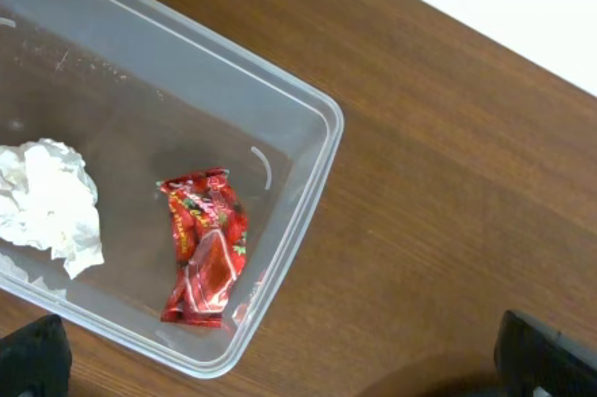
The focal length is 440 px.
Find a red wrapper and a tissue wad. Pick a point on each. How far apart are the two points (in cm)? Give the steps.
Red wrapper: at (208, 216), depth: about 32.1 cm
Tissue wad: at (38, 213), depth: about 29.5 cm
Difference across the image: about 11.0 cm
Depth difference = 32.1 - 29.5 = 2.6 cm
Total distance = sqrt(difference across the image^2 + depth difference^2) = sqrt(11.0^2 + 2.6^2) = 11.3 cm
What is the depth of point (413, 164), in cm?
40.2
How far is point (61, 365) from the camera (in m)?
0.092
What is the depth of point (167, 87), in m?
0.363
